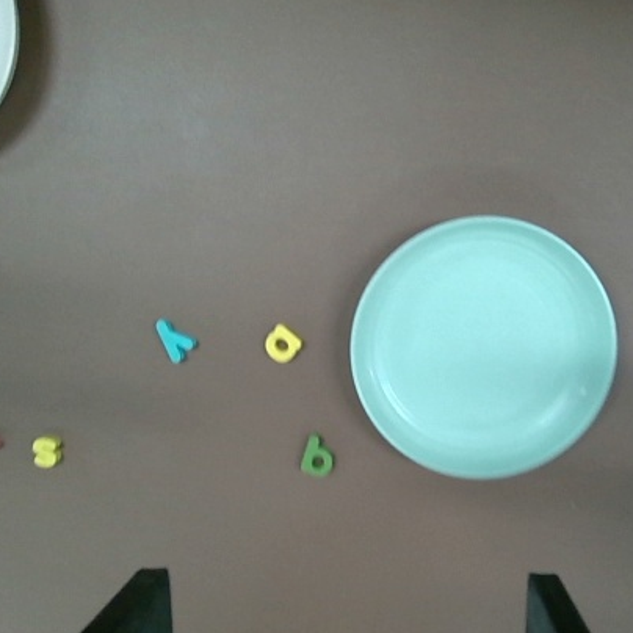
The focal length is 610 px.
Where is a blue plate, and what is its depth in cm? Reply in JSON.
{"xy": [486, 325], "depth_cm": 46.8}
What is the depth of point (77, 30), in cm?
44.1
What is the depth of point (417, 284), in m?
0.461
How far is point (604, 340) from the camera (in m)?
0.454
